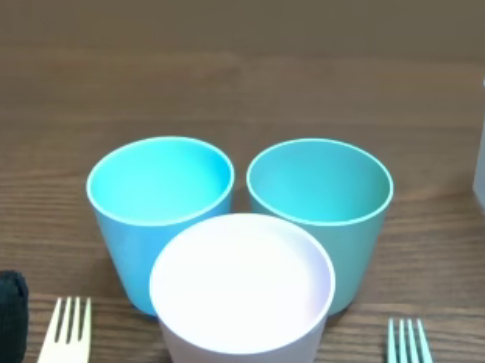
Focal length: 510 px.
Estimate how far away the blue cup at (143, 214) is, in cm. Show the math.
Actual span ~ 7.7 cm
Edge pixels: (112, 258), (195, 141)
Apparent span = sqrt((195 - 112)**2 + (258 - 141)**2) = 143 px
Depth = focal length * actual span / apparent span = 510 * 7.7 / 143 = 27.5 cm
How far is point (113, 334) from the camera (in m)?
0.281
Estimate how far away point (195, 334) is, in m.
0.203
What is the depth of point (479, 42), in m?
0.609
